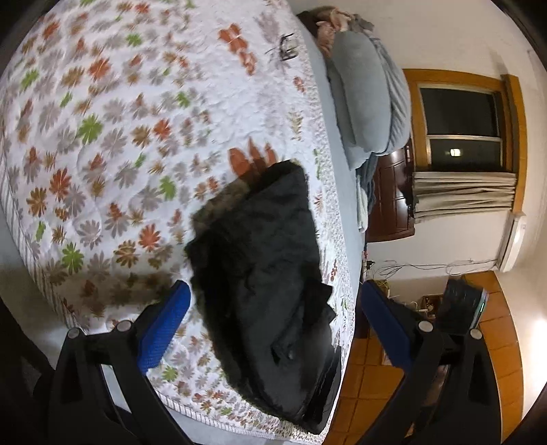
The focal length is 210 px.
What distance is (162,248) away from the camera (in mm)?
110

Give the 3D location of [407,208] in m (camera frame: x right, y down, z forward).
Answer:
(1.383, -0.178, 1.877)

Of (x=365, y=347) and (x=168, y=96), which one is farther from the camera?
(x=365, y=347)

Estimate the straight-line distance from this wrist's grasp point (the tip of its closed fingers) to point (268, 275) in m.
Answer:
0.033

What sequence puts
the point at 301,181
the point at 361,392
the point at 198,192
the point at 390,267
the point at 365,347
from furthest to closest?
the point at 390,267 → the point at 365,347 → the point at 361,392 → the point at 301,181 → the point at 198,192

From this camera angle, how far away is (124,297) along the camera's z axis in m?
0.085

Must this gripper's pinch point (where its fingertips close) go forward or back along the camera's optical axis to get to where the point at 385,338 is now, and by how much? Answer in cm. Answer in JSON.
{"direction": "back", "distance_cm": 5.9}

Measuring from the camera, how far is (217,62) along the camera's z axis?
14.5cm

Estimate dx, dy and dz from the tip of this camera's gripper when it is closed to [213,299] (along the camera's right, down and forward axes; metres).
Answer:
(-0.046, 0.020, 0.015)

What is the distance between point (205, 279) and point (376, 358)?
225.7cm

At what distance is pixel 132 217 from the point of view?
9.1cm

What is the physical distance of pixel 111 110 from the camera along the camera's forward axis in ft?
0.229

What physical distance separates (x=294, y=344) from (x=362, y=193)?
1427 mm

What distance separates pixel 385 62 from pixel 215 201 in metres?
1.213

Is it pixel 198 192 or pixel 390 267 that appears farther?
pixel 390 267

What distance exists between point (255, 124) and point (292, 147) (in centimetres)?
14.5

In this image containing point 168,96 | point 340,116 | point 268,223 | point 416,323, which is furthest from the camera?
point 340,116

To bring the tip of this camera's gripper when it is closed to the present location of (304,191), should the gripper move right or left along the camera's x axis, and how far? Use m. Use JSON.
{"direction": "right", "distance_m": 0.033}

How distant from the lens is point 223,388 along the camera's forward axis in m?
0.151

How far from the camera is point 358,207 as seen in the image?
141.1 cm

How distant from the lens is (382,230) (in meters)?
2.027

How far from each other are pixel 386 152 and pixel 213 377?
1257 mm

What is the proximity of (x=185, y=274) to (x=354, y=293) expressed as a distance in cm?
126.0

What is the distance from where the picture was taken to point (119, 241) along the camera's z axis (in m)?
0.085

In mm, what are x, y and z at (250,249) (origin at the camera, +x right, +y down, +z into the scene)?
(-17, 16, 145)

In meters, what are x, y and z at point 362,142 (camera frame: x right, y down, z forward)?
(0.474, -0.448, 0.995)
